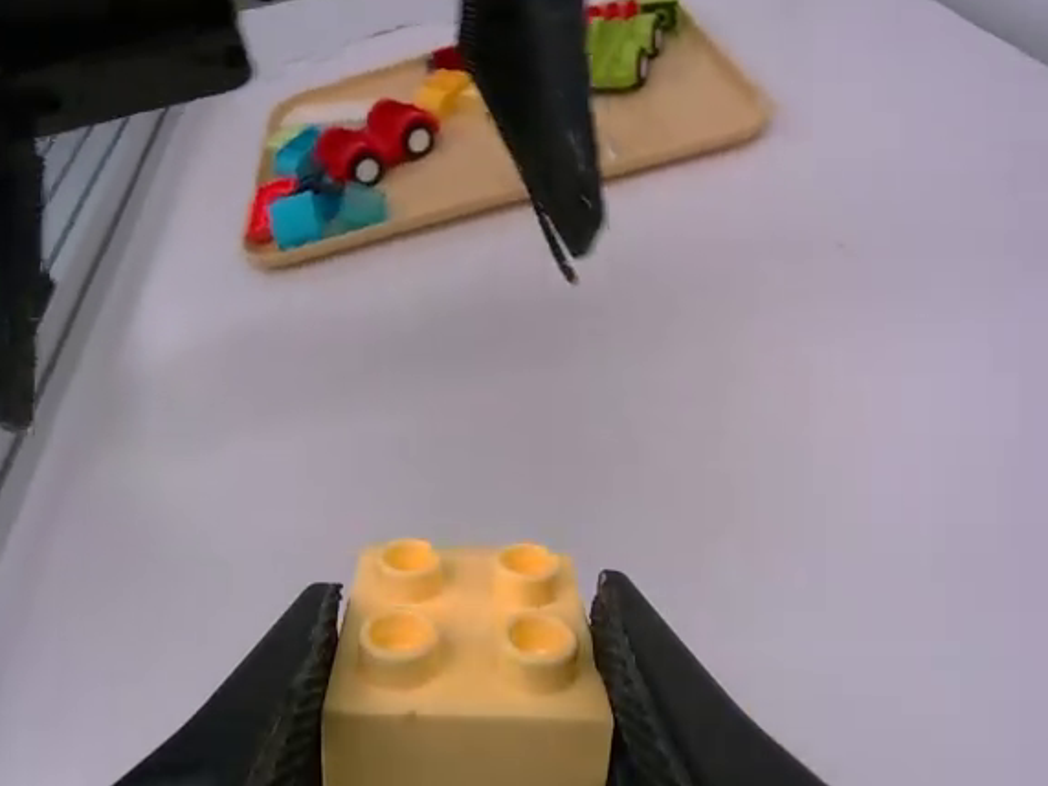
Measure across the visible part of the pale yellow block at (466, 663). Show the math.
True span ≈ 2.9 cm
Edges: (334, 663), (591, 663)
Apparent span = 591 - 334 = 257 px
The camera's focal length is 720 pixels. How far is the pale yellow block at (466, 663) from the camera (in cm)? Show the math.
Depth = focal length * true span / apparent span = 720 * 2.9 / 257 = 8.1 cm
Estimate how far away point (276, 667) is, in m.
0.069
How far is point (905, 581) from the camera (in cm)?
26.2
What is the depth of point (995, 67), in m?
0.463
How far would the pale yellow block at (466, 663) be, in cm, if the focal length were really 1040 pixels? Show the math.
Depth = focal length * true span / apparent span = 1040 * 2.9 / 257 = 11.7 cm
